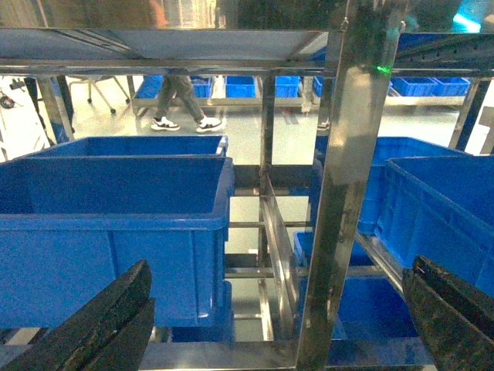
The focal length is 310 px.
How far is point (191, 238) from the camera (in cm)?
37.7
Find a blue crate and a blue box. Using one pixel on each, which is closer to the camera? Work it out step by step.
Blue crate: pixel (62, 243), depth ≈ 37.9 cm
Blue box: pixel (131, 144), depth ≈ 99.7 cm
Depths: 37.9 < 99.7
Answer: blue crate
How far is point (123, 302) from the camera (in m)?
0.082
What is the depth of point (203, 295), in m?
0.420
